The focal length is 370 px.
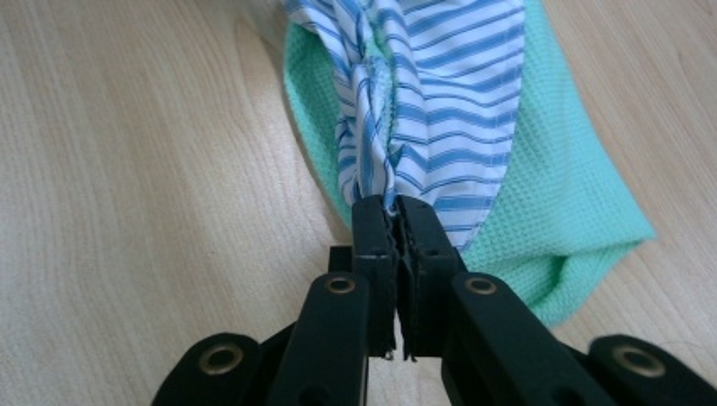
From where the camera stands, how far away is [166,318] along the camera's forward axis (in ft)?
0.376

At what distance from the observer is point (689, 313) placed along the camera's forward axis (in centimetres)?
16.2

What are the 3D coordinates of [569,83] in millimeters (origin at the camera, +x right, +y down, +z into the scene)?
(98, -55, 169)

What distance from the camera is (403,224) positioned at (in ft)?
0.299

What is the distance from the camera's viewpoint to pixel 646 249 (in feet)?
0.548

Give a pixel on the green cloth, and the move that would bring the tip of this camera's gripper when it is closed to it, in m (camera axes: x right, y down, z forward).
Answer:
[558,203], offset (0.071, -0.006, 0.033)

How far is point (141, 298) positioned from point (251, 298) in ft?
0.109

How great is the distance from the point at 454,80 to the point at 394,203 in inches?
2.73

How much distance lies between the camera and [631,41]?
0.206 m

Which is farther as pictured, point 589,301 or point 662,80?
point 662,80

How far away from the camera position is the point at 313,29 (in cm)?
12.7

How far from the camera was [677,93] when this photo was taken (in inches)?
7.98

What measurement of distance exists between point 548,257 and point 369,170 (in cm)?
9.0

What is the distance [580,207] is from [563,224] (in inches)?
0.57

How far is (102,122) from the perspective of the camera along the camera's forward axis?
0.127 meters

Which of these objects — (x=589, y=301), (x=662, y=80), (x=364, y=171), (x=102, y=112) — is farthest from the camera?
(x=662, y=80)

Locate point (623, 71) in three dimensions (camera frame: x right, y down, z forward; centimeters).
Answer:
(14.3, -7.1, 19.7)

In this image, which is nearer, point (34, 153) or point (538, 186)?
point (34, 153)
